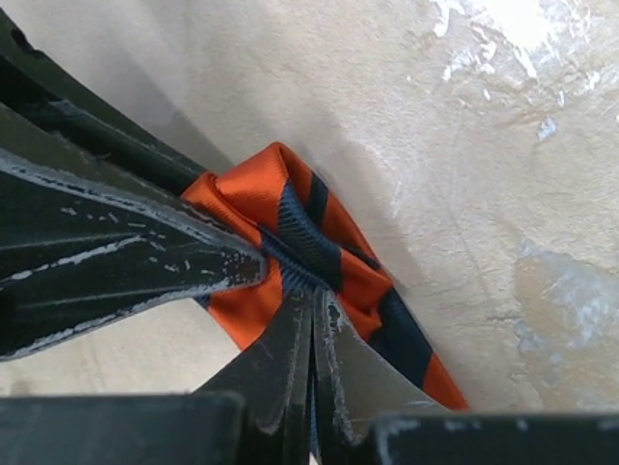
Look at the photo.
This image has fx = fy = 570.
Need depth of the point at (x=438, y=230) from the camera.
16.2 centimetres
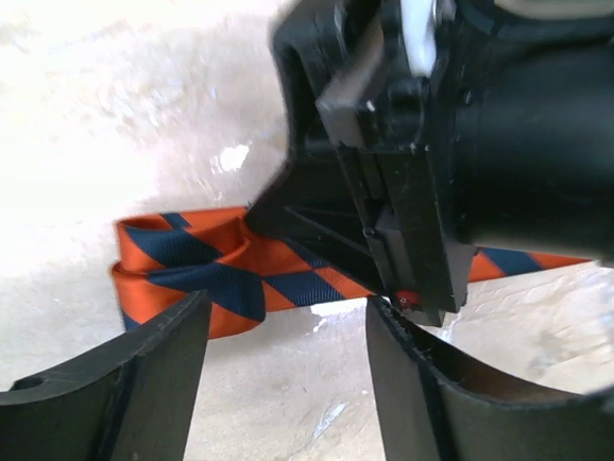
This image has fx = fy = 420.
Need depth of the point at (x=550, y=334) from the camera.
23.9 centimetres
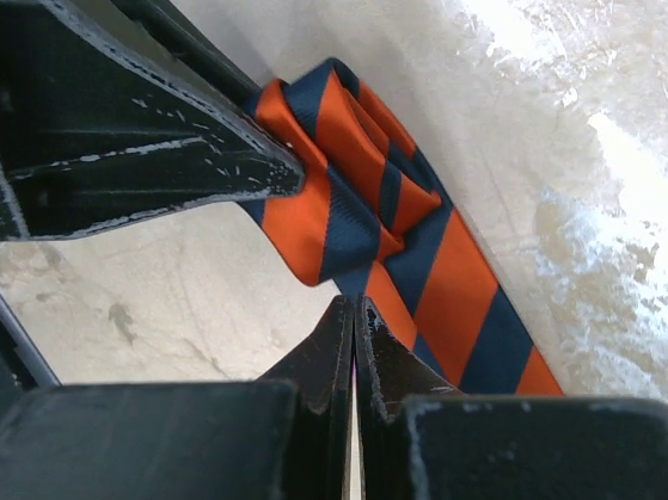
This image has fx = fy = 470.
Need depth of the point at (x=589, y=22) from the camera.
14.1 centimetres
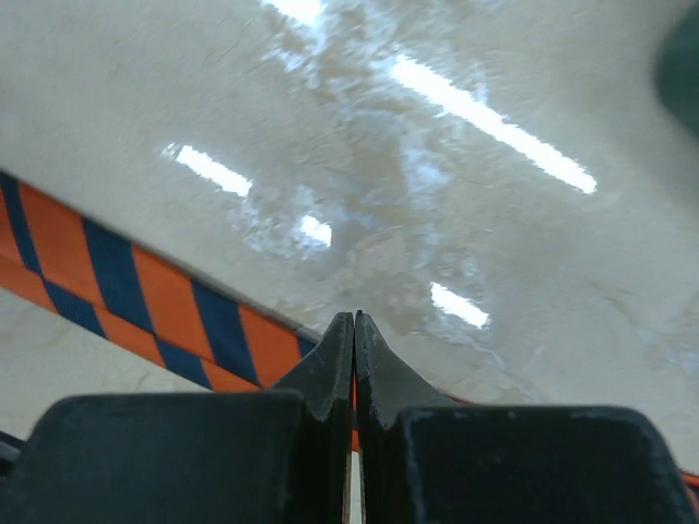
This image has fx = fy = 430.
Need depth of the point at (x=35, y=476) from the camera.
3.0 centimetres
